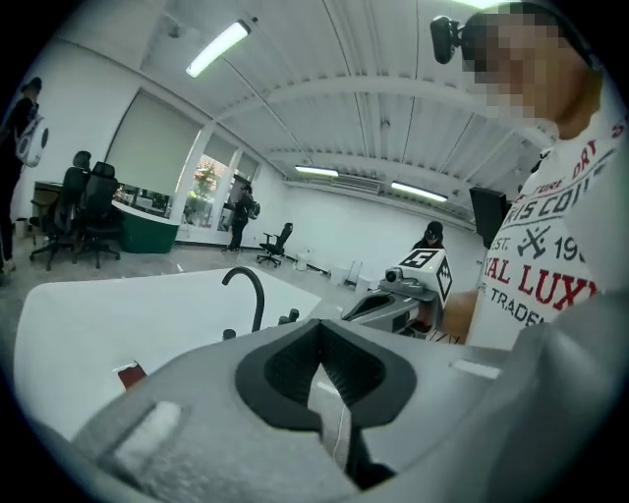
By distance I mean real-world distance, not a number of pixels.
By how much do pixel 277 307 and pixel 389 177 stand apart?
3581 millimetres

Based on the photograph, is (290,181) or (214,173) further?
(290,181)

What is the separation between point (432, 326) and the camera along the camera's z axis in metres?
0.15

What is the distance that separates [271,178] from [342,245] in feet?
9.69

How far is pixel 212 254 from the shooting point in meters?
2.78

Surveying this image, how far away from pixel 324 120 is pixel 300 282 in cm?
310.1

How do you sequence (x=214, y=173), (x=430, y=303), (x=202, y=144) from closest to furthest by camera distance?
(x=430, y=303)
(x=202, y=144)
(x=214, y=173)

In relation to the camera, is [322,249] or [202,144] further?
[322,249]

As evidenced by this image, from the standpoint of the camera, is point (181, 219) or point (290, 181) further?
point (290, 181)

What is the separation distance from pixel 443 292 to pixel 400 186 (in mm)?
3169

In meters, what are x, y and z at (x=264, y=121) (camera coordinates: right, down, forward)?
(-0.984, -2.476, 2.259)

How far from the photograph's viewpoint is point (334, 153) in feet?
9.58

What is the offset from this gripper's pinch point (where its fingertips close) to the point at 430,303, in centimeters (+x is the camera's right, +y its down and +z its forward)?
(13.3, 1.3, 3.9)

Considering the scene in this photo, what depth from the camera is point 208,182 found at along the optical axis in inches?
109.80

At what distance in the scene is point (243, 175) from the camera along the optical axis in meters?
3.48

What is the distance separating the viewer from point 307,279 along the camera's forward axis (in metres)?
3.47

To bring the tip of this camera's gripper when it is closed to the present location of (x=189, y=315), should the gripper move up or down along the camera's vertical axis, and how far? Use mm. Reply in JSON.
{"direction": "down", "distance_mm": 230}

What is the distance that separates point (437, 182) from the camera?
215.0 centimetres

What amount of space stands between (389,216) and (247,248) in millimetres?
4234

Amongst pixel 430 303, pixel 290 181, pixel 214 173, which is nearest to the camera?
pixel 430 303

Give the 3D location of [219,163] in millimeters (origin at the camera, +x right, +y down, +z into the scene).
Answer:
(-2229, -1987, 2808)

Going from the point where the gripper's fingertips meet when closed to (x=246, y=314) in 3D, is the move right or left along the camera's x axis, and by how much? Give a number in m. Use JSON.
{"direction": "left", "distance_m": 0.364}

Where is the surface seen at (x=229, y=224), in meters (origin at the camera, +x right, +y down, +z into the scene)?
(-2.296, -0.654, 3.600)

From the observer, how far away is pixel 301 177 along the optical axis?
4.44m

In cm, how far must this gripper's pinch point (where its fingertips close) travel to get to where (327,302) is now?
263.6

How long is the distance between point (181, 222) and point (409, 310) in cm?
387.2

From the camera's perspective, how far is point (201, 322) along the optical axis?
48.8cm
